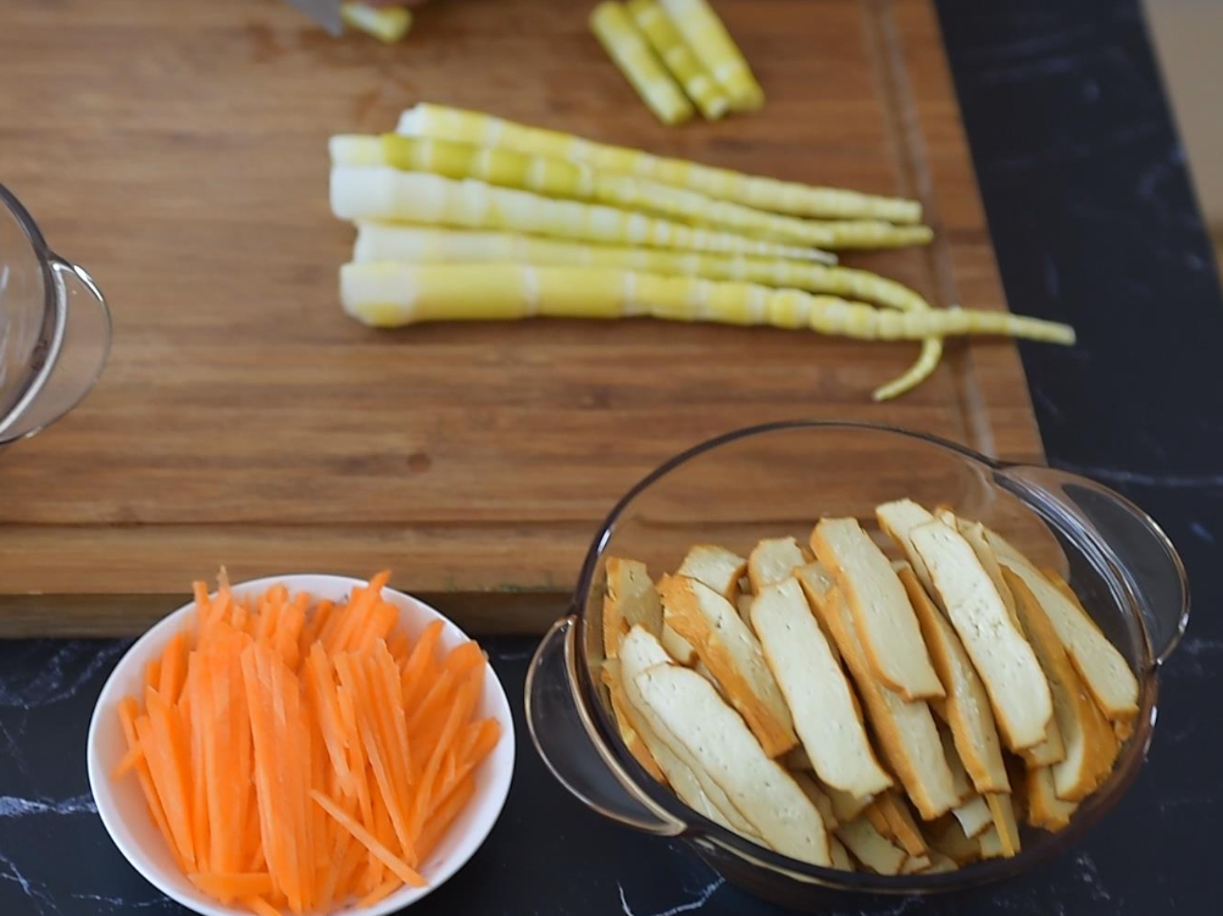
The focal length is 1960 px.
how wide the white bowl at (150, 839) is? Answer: 14.2cm
